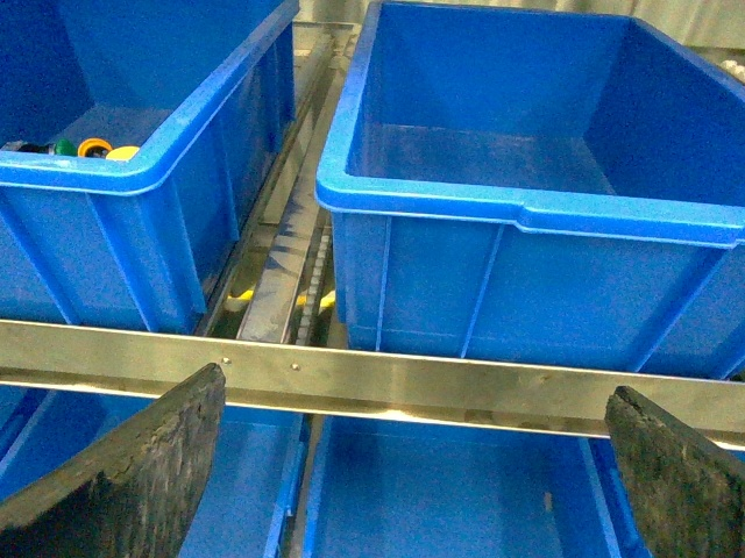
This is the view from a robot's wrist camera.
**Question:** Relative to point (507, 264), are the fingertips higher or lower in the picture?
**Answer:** lower

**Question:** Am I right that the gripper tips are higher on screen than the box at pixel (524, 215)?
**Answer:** no

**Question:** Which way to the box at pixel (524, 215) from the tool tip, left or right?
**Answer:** right

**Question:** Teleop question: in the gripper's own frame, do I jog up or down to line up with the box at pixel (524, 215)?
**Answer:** down

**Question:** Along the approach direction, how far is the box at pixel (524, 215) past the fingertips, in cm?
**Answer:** 16.0 cm

